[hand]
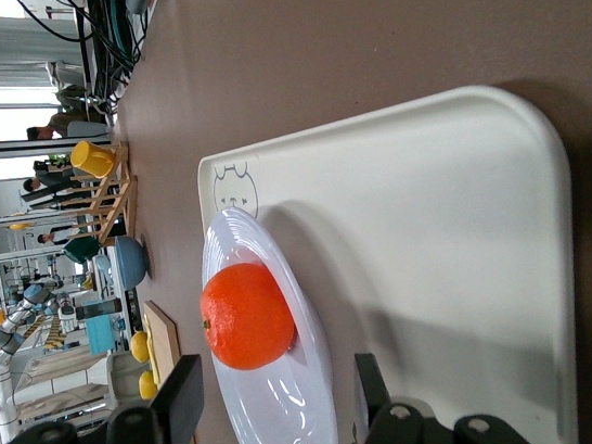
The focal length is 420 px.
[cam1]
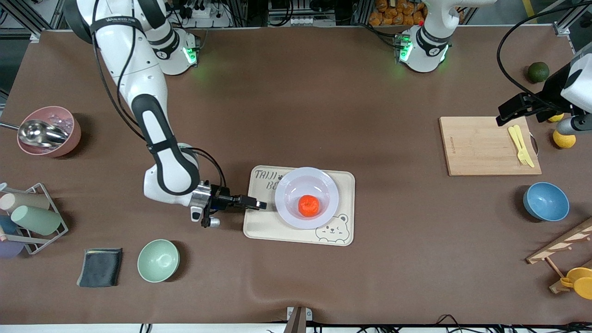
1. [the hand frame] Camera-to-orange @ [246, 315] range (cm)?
26.7
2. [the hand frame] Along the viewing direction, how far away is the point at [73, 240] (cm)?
109.2
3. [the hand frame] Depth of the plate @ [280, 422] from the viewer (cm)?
34.7
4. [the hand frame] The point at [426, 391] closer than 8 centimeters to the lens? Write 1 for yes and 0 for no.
0
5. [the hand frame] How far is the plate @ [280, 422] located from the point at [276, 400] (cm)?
1.9
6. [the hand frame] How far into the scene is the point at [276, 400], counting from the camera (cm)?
35.8
